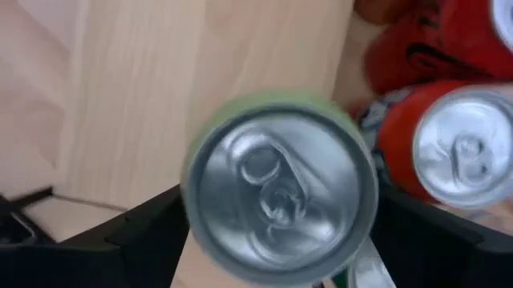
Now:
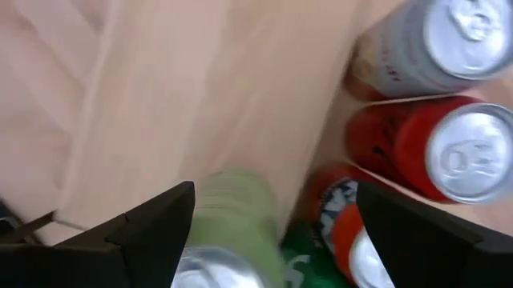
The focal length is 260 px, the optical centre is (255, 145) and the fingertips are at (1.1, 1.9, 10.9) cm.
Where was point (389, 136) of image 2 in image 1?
[427, 23]
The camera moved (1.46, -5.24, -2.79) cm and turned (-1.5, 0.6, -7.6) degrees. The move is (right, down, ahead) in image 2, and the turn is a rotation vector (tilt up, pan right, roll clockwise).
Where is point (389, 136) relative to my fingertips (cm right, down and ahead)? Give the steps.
Match in image 1: (427, 23)
Lens distortion: small
Without the rotation = (427, 23) rotated by (1.5, -0.6, 7.6) degrees = (440, 39)
Parallax in y = 39 − 136 = -97 px
Pixels from centre = 39 − 145 = -106 px
Depth = (focal length × move down − pixels from centre × move ahead) ÷ parallax = (260 × (-5.24) − (-106) × (-2.79)) ÷ (-97) = (-1362.4 − 295.74) ÷ (-97) = -1658.14 ÷ (-97) = 17.1 cm
Right of the camera = (x − centre x) × depth ÷ focal length = (389 − 255) × 17.1 ÷ 260 = 8.8 cm
Down from the camera = (y − centre y) × depth ÷ focal length = (136 − 145) × 17.1 ÷ 260 = -0.6 cm
From the fingertips = (right, down, depth) − fingertips = (8.8, -0.6, 17.1) − (1.1, 1.9, 10.9) = (7.7, -2.5, 6.2) cm
Between the fingers? no
